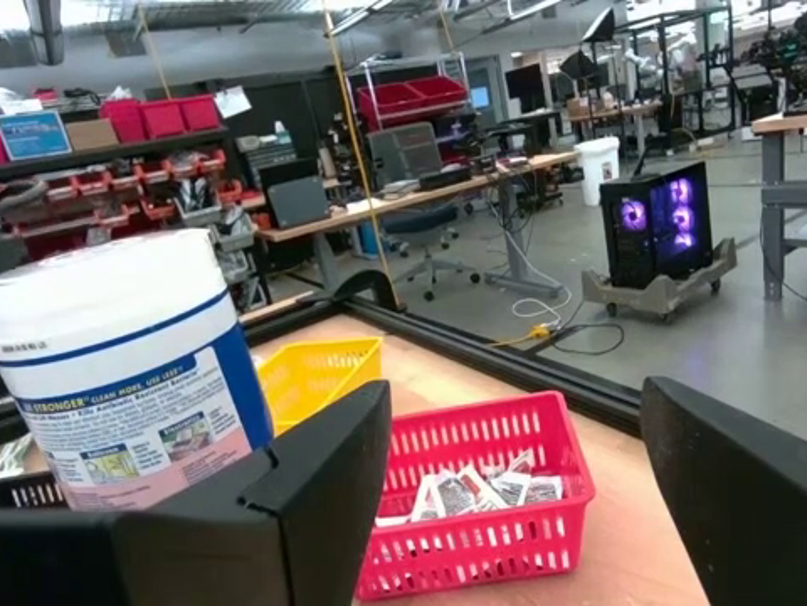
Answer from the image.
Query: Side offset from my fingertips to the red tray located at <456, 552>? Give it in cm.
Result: left by 1.3
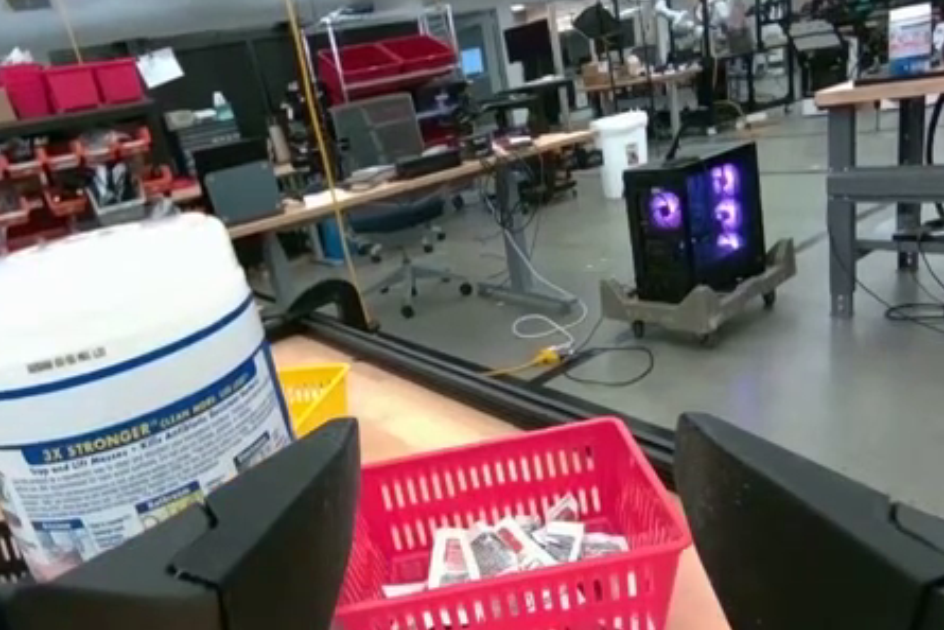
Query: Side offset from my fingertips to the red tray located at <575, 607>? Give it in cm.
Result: right by 4.5
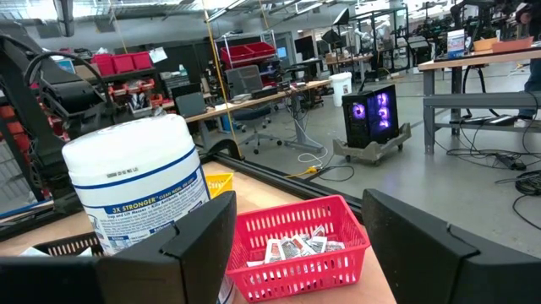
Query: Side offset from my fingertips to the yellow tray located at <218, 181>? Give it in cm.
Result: left by 11.4
